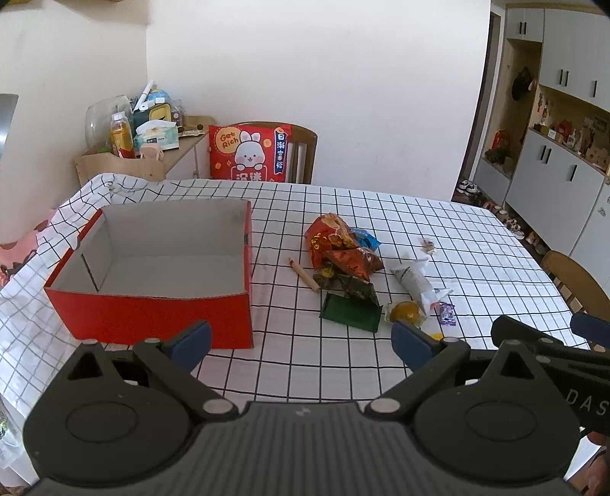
Operator: At what distance from the camera does pixel (358, 98) appear? Roughly is fine. Write numbers in words.
Robot: One hundred thirteen centimetres.
Operator: Tell me the distance between the camera and pixel (238, 87). Roughly is fine. Write numbers in words.
Robot: One hundred nine centimetres.
Operator: What's the distance from my viewpoint to pixel (90, 254)? Roughly is fine. Write numbers in words.
Robot: Thirty-six centimetres.
Operator: Compare the depth of pixel (426, 379) and pixel (406, 448); which is closer to the camera?
Robot: Pixel (406, 448).
Operator: Not the pixel distance, the real one: how far is pixel (406, 448) from pixel (426, 379)? Roughly is fine. Write numbers in words.
Robot: Three centimetres.
Operator: In this picture, how far from the camera is pixel (110, 228)? Roughly is fine. Write numbers in words.
Robot: Forty-three centimetres.
